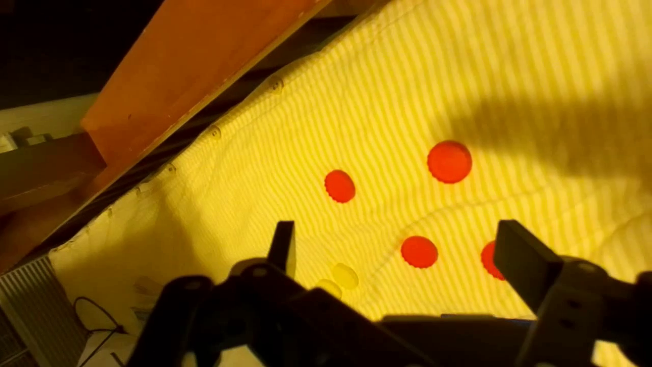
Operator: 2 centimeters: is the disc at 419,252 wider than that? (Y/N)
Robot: Y
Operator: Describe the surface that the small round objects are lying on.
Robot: They are lying on a striped, slightly wrinkled yellowish cloth.
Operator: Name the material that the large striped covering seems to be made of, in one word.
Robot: Fabric
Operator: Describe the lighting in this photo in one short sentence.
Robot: The lighting is warm and uneven, with soft shadows and a very dark upper-left corner.
